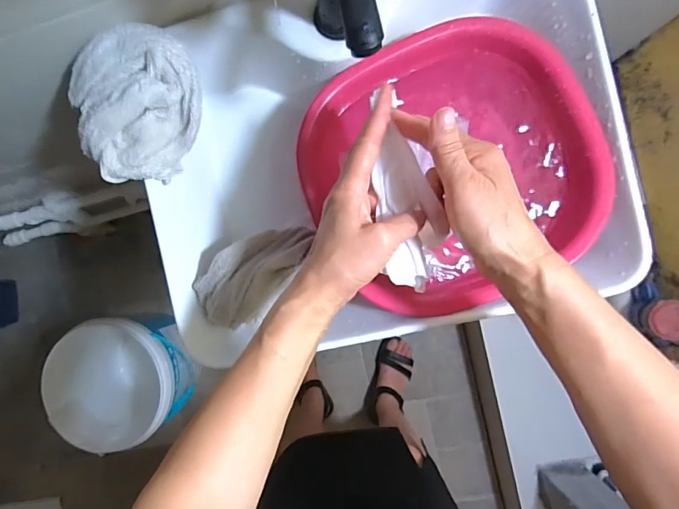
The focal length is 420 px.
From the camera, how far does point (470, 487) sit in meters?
1.23

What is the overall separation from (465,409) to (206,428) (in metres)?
1.11

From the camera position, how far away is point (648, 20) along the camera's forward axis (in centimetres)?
84.6

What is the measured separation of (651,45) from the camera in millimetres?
918

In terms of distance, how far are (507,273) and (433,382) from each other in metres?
1.01

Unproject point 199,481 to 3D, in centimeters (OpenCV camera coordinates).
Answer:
(-9.7, 15.6, 27.6)

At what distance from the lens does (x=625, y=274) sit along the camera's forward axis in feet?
1.44

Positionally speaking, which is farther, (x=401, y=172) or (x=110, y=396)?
(x=110, y=396)

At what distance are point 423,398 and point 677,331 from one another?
586 mm

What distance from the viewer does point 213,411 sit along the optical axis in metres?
0.30

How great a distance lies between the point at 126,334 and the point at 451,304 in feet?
2.95

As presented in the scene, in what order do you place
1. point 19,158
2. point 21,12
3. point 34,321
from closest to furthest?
point 21,12 < point 19,158 < point 34,321

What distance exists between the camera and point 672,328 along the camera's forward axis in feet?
3.09

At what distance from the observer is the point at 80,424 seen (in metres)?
0.91

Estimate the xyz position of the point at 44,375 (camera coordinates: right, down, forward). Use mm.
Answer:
(-696, 286, 903)

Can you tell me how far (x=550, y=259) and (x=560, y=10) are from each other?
0.966 ft

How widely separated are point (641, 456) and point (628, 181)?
25.3 centimetres

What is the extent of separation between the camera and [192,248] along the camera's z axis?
0.52 m

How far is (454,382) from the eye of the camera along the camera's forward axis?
125.2 cm

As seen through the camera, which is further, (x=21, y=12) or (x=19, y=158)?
(x=19, y=158)

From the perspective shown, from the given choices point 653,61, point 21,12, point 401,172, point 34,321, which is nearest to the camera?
point 401,172

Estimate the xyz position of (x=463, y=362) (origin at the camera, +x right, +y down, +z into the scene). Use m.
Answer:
(0.343, 0.308, 1.255)
